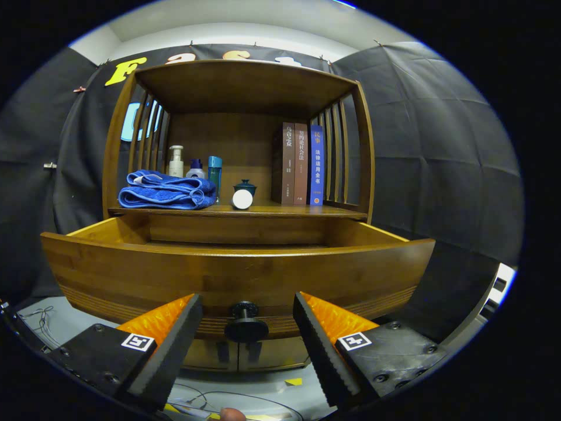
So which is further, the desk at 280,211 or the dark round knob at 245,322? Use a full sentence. Of the desk at 280,211 and the dark round knob at 245,322, the more distant from the viewpoint is the desk.
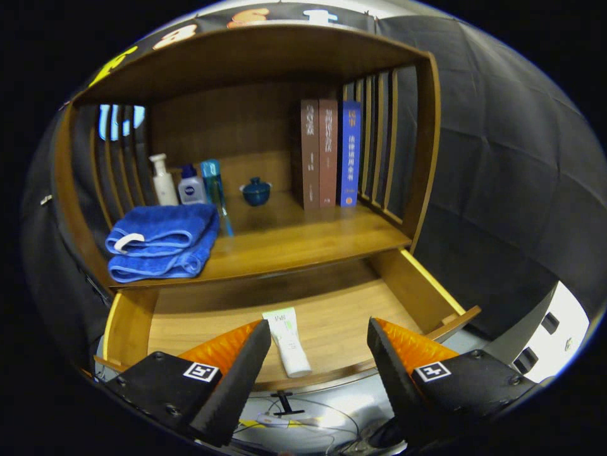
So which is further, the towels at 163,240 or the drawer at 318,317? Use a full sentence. Of the towels at 163,240 and the drawer at 318,317, the more distant from the viewpoint is the drawer.
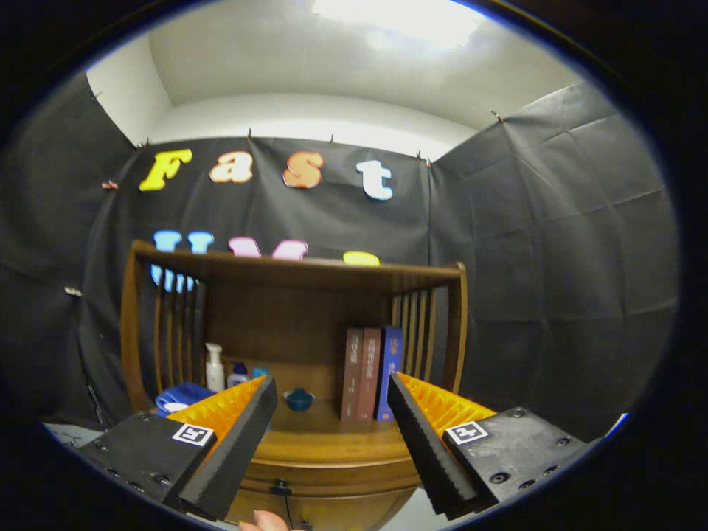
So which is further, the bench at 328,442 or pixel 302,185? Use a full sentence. Of the bench at 328,442 and pixel 302,185, the more distant from the viewpoint is pixel 302,185.
